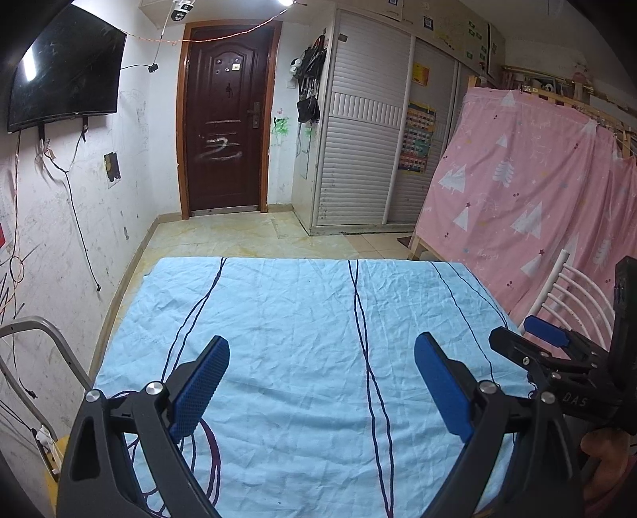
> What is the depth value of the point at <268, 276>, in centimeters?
35.1 centimeters
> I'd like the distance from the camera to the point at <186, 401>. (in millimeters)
67 millimeters
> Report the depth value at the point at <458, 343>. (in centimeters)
27.6 centimeters
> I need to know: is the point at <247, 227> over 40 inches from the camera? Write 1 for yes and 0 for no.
1
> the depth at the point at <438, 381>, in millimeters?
85 millimeters
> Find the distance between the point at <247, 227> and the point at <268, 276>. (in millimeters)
1937 millimeters
